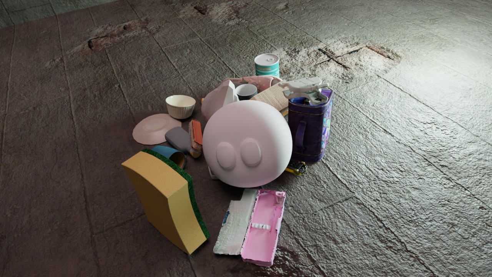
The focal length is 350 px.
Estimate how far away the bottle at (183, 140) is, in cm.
124.5
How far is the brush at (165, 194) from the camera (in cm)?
91.1
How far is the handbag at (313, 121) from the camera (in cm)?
114.4
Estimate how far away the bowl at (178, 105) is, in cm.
138.6
